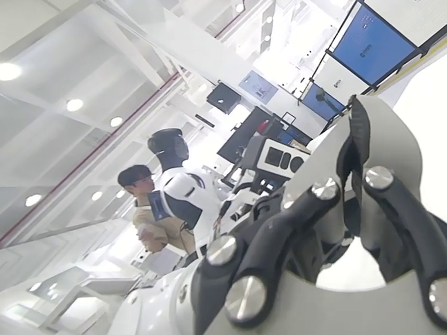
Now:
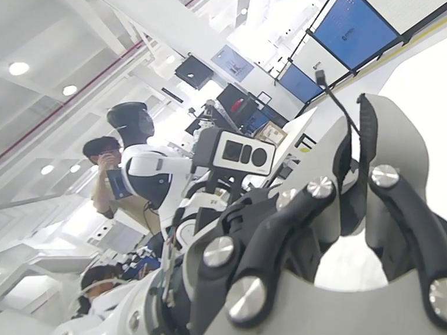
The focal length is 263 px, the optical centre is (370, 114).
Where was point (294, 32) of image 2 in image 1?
[315, 53]
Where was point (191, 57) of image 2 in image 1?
[221, 83]
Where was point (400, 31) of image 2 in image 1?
[417, 44]
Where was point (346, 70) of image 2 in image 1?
[366, 86]
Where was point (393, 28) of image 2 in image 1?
[410, 42]
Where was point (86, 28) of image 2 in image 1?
[130, 64]
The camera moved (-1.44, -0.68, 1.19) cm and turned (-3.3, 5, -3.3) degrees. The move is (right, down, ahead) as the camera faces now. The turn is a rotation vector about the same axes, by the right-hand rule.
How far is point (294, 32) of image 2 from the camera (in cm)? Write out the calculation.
In image 1: (315, 53)
Lens distortion: small
Without the rotation = (315, 53) rotated by (3.3, -5, 3.3) degrees = (294, 31)
Disparity in y = 31 - 32 = -1 px, too small to triangulate
Depth by eye: about 538.2 cm
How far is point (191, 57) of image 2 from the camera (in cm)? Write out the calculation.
In image 1: (221, 83)
Lens distortion: small
Without the rotation = (221, 83) rotated by (3.3, -5, 3.3) degrees = (190, 56)
Disparity in x = 190 - 191 = -1 px, too small to triangulate
Depth by eye: about 317.2 cm
